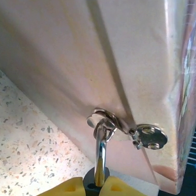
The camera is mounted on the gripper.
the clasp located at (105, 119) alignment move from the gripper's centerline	0.5 cm right / 3.2 cm up.
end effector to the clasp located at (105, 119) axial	0.9 cm.
